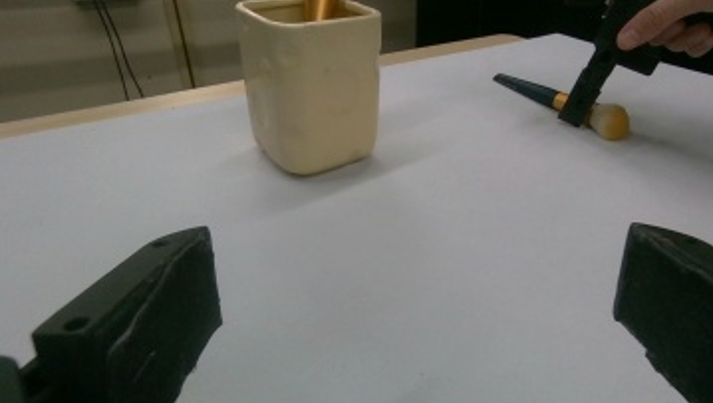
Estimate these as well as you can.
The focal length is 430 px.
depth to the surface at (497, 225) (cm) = 27.9
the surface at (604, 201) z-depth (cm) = 30.3
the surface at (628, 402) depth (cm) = 17.8
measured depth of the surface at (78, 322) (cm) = 6.2
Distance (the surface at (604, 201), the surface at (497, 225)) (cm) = 9.1
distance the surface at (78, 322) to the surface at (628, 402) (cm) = 20.8
